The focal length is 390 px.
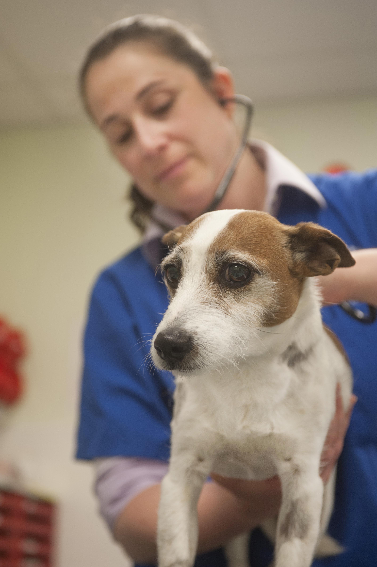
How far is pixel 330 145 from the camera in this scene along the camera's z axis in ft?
8.00

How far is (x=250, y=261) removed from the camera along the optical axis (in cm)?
41

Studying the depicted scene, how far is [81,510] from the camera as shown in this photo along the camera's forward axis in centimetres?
240

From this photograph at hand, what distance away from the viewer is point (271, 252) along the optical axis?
41 centimetres

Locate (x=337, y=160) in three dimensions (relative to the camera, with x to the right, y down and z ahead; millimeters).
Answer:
(937, -773, 2422)

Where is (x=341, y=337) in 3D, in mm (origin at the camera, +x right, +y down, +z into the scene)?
(305, 106, 766)

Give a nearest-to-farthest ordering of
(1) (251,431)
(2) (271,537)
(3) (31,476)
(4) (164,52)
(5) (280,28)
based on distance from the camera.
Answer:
1. (1) (251,431)
2. (2) (271,537)
3. (4) (164,52)
4. (5) (280,28)
5. (3) (31,476)

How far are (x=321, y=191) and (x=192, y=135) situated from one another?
0.35 metres

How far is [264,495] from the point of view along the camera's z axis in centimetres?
54

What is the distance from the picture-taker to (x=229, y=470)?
0.49 meters

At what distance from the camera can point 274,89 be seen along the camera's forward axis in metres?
2.41

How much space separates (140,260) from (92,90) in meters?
0.46

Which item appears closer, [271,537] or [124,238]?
[271,537]

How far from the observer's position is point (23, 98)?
2.22 metres

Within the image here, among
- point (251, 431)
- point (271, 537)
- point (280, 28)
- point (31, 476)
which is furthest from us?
point (31, 476)

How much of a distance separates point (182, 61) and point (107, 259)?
193cm

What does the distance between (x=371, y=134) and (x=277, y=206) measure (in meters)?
1.96

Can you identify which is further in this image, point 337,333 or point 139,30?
point 139,30

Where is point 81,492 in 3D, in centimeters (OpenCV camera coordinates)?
(-68, 132, 244)

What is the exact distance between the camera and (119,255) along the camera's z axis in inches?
108

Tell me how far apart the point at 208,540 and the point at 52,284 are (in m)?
2.39

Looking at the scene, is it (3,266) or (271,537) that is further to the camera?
(3,266)

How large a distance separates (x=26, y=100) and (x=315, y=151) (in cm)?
179
